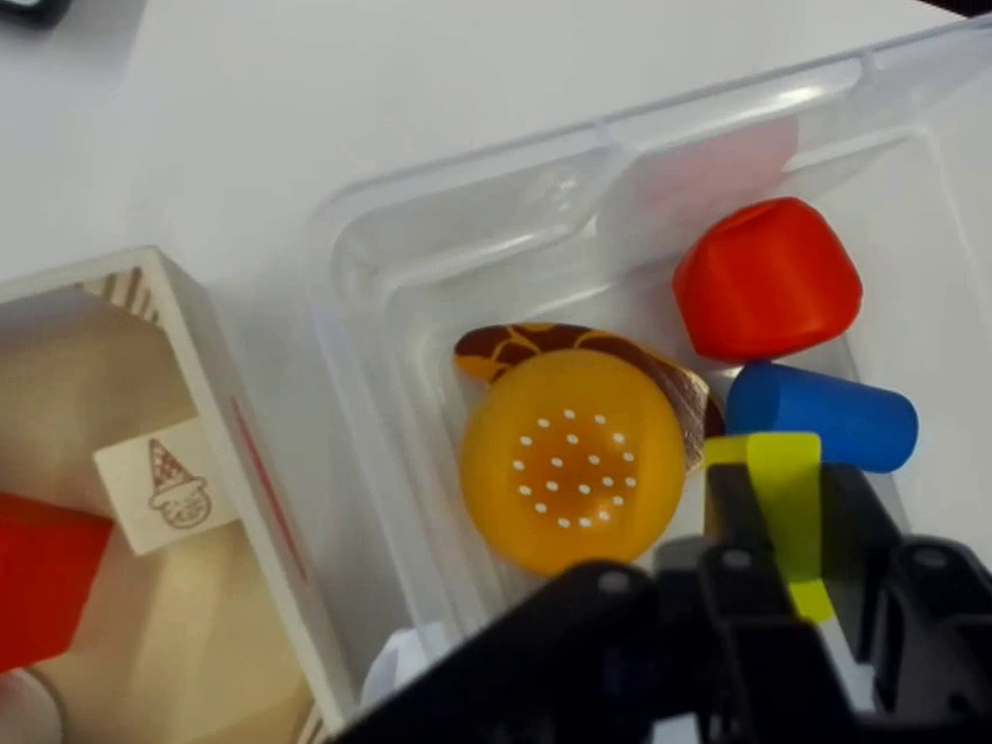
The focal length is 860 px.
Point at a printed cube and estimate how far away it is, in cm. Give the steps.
Location: (168, 486)
Edges: (145, 435), (183, 538)
Apparent size = √((183 - 145)² + (538 - 435)²) = 110 px
True size ≈ 2.9 cm
Depth = focal length × true size / apparent size = 860 × 2.9 / 110 = 22.7 cm
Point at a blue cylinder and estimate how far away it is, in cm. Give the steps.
Location: (827, 413)
Edges: (729, 393), (917, 442)
Apparent size = √((917 - 729)² + (442 - 393)²) = 194 px
True size ≈ 6.7 cm
Depth = focal length × true size / apparent size = 860 × 6.7 / 194 = 29.7 cm
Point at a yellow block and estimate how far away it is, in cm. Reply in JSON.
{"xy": [787, 490], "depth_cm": 16.5}
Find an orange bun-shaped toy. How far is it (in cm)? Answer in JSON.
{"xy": [573, 459], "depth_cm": 25.8}
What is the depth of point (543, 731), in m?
0.104
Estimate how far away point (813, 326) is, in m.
0.269
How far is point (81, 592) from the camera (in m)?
0.246
